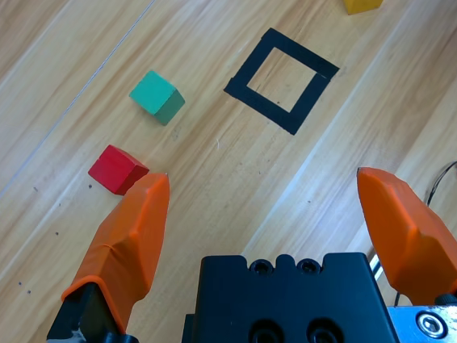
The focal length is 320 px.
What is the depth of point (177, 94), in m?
0.362
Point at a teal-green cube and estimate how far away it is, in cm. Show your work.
Pixel: (156, 94)
Edge pixels: (140, 81), (176, 112)
Span in pixels = √((176 − 140)² + (112 − 81)²) = 48 px
Real span ≈ 5.3 cm
Depth = focal length × real span / span in pixels = 320 × 5.3 / 48 = 35.3 cm
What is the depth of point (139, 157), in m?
0.384
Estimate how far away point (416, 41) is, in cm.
38.4
